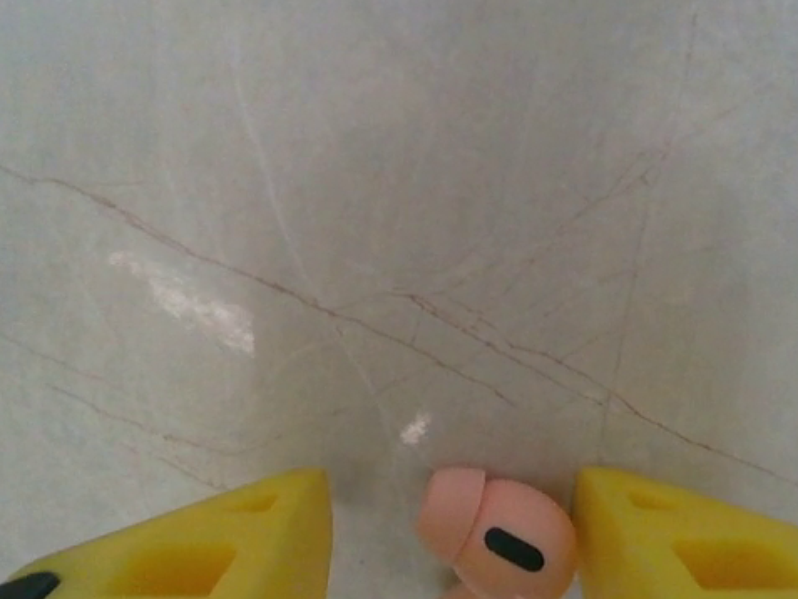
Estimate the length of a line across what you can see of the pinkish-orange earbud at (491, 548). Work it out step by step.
Physical size ≈ 1.8 cm
Edges: (436, 555), (574, 540)
Size in pixels = √((574 - 436)² + (555 - 540)²) = 139 px
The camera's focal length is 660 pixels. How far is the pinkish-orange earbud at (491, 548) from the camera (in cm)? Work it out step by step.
Depth = focal length · physical size / size in pixels = 660 · 1.8 / 139 = 8.5 cm
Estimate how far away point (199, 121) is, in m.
0.076
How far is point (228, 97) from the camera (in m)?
0.074
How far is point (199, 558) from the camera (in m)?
0.071
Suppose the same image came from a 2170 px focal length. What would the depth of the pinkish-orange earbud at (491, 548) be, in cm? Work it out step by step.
Depth = focal length · physical size / size in pixels = 2170 · 1.8 / 139 = 28.1 cm
